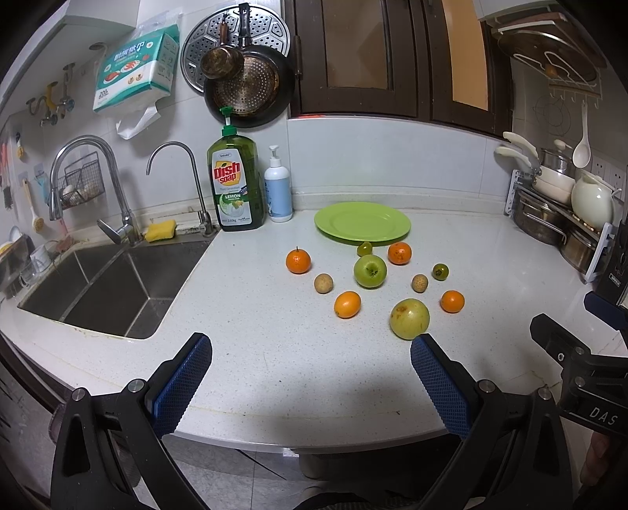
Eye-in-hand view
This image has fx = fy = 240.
From the camera's point of view, which is nearer: the yellow-green apple located at (409,318) or the green plate located at (362,223)?
=> It's the yellow-green apple.
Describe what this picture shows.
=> A kitchen counter with a sink, bottles, a plate and scattered round fruits is seen from above a pair of black gripper arms.
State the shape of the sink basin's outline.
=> The sink basin is roughly rectangular with rounded corners.
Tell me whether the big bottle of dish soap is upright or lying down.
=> Standing upright
How far off is the white table located at (275,353) from whoever took this picture?
=> Close to 26.9cm.
depth of the green apple located at (370,271)
=> About 34.0cm from the camera.
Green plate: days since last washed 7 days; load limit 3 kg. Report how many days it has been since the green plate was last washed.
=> 7 days
